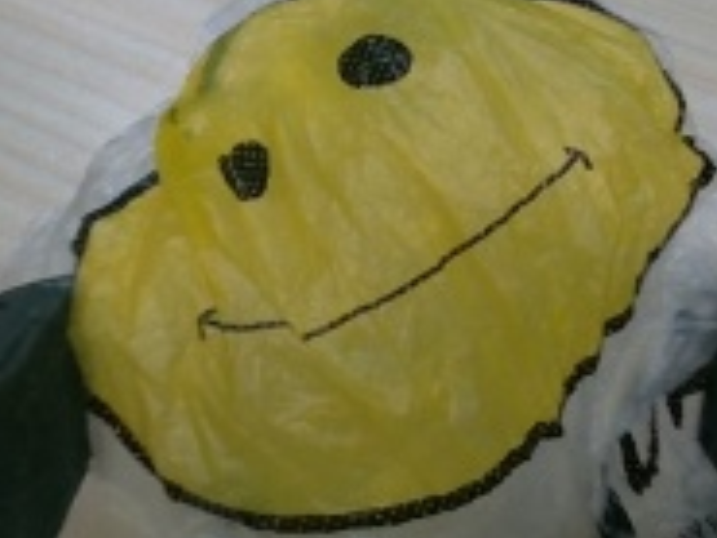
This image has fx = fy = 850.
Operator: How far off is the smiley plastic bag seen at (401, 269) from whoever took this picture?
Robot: 78 mm
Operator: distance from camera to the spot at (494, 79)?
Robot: 82 mm
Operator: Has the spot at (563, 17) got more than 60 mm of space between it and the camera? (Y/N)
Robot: Y
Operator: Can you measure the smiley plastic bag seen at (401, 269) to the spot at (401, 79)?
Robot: 19 mm
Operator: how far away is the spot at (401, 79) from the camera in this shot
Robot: 82 mm
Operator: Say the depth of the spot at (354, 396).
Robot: 78 mm
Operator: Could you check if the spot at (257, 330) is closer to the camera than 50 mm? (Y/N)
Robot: N
